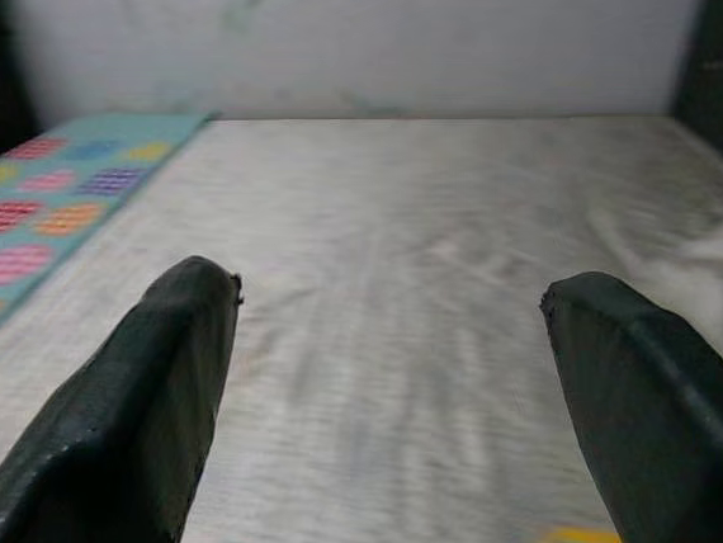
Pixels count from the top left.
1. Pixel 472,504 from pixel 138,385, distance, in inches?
I'd say 19.6in.
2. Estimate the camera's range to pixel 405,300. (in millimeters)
Its depth is about 759mm.
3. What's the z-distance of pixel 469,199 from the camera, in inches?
39.6in from the camera.
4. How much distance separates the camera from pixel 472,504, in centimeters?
It's about 49.7cm away.
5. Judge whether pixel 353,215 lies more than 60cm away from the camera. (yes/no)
Yes.
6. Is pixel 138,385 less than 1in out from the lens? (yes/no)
No.
